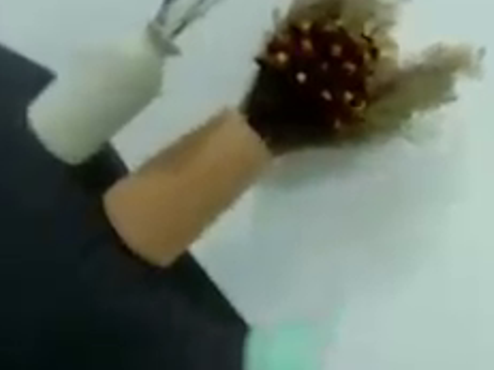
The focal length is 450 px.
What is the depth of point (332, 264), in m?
0.501
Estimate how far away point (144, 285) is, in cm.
33.8
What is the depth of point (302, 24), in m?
0.333
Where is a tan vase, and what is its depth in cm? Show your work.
Position in the image: (159, 208)
Endpoints: (159, 155), (219, 215)
Size in the image = sqrt((219 - 159)^2 + (215 - 155)^2) = 85 px
Physical size ≈ 7.2 cm
Depth = focal length * physical size / size in the image = 450 * 7.2 / 85 = 38.1 cm
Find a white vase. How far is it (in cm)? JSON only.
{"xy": [93, 101], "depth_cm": 34.2}
